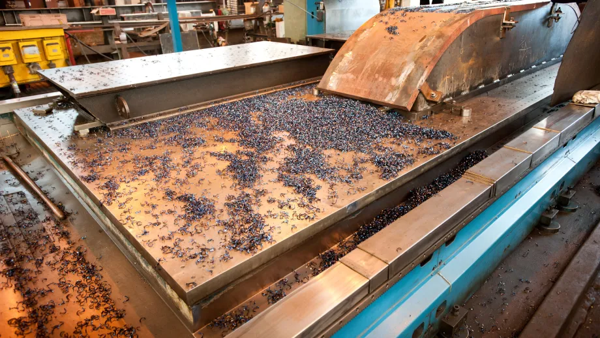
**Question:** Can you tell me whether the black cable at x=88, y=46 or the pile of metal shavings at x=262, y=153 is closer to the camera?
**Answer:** The pile of metal shavings.

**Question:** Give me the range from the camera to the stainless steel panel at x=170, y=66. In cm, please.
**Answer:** Approx. 229.2 centimeters.

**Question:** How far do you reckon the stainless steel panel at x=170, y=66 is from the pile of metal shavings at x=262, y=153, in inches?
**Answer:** Approx. 39.1 inches.

